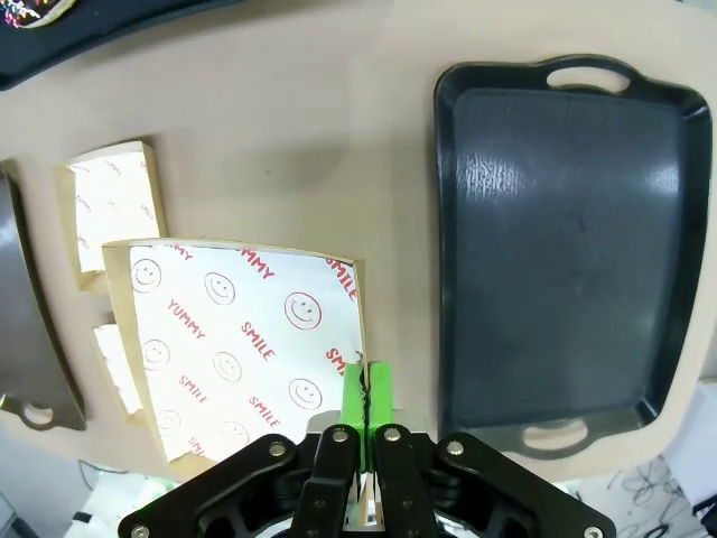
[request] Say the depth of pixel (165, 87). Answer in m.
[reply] 0.319
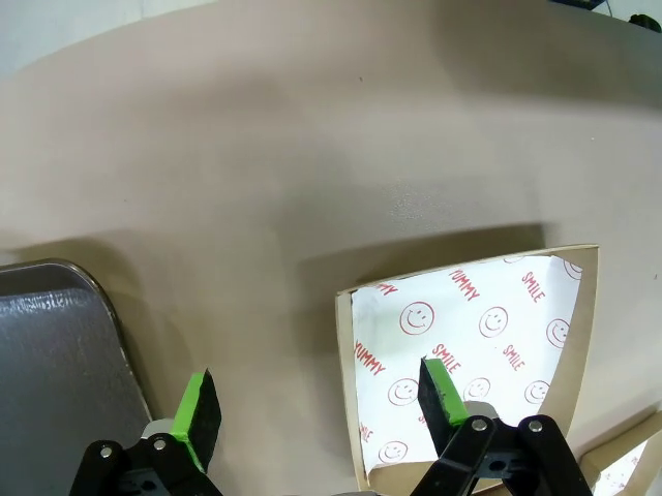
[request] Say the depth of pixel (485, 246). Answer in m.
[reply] 0.179
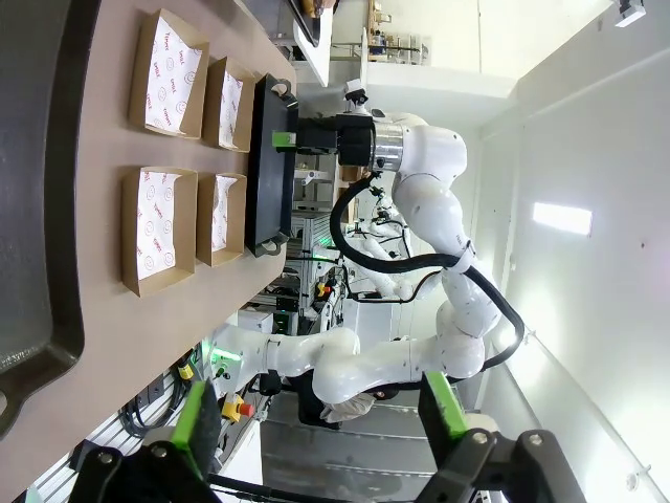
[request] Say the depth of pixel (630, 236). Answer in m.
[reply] 1.962
